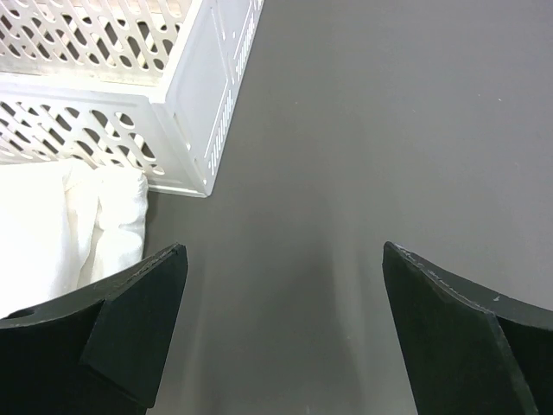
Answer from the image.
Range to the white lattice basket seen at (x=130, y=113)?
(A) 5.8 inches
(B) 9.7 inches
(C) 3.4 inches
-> (A) 5.8 inches
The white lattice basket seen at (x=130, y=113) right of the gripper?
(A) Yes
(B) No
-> (B) No
